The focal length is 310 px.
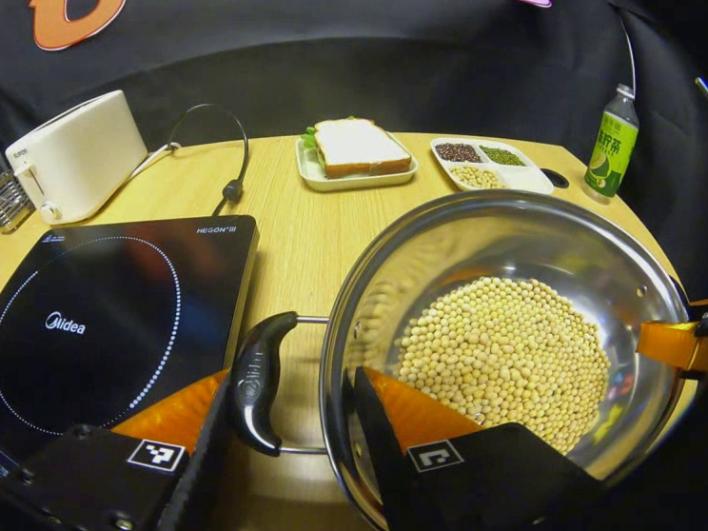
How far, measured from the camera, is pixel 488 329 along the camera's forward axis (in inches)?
7.69

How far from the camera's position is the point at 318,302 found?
0.22 metres

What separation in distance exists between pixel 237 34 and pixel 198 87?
135 mm

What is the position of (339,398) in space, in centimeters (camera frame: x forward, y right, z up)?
(11.4, -0.4, -6.2)

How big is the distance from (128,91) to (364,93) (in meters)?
0.46

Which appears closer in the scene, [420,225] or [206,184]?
[420,225]

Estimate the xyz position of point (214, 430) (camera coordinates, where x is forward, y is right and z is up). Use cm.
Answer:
(8.6, -4.7, -6.9)

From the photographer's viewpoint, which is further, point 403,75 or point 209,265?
point 403,75

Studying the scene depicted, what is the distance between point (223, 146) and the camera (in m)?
0.43

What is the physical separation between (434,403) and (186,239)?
203mm

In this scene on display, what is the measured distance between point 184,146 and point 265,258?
43.4cm

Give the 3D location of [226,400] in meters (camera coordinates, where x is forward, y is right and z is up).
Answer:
(0.107, -0.050, -0.065)

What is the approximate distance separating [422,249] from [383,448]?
13.6 centimetres

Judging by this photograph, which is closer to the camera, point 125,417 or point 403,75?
point 125,417

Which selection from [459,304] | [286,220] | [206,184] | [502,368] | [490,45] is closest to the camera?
[502,368]

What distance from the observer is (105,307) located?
0.15 meters

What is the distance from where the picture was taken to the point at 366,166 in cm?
31.1

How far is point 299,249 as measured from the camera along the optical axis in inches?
10.25

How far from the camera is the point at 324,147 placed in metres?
0.32

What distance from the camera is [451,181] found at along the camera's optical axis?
33.9 centimetres

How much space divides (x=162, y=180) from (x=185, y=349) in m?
0.34

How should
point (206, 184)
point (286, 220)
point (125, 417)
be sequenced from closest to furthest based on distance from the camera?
point (125, 417) < point (286, 220) < point (206, 184)

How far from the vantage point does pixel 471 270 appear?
217mm
